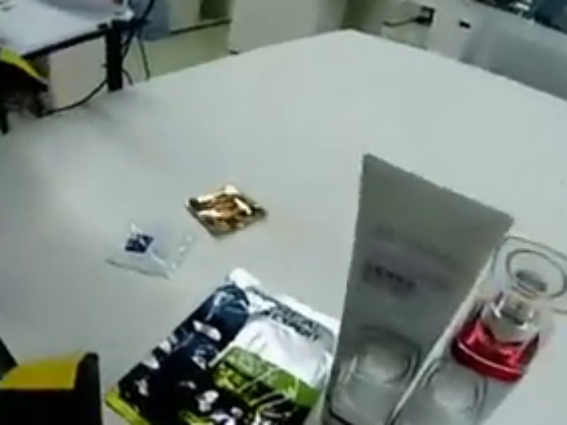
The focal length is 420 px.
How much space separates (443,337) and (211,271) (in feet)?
0.739

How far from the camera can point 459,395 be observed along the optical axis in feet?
0.478

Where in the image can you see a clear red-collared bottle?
(477, 363)

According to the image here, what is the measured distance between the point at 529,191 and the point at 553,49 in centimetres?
81.0

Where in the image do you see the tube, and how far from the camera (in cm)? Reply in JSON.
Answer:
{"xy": [397, 313], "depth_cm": 17.0}

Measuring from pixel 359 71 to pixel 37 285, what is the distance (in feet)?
2.450

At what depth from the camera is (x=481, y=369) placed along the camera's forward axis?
0.494 feet

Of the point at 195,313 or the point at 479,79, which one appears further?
the point at 479,79

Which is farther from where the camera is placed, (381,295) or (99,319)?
(99,319)

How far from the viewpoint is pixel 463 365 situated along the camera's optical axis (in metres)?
0.155

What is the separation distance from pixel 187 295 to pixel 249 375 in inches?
3.56

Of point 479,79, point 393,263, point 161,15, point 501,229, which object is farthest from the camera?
point 161,15

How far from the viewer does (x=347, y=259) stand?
38.3 cm

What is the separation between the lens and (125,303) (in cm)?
31.8

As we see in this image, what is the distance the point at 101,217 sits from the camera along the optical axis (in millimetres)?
399

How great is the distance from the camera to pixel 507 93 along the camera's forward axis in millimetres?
862

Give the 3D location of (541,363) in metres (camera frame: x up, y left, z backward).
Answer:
(-0.132, -0.207, -0.286)

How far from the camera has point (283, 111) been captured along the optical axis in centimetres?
63.8

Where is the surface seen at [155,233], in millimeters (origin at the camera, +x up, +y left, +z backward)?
(-21, 122, -388)
